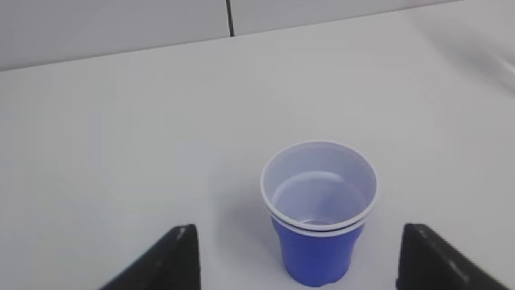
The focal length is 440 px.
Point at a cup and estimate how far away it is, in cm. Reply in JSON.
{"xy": [317, 209], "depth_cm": 30.5}
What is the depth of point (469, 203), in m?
0.359
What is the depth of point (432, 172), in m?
0.385
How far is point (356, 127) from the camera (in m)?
0.429
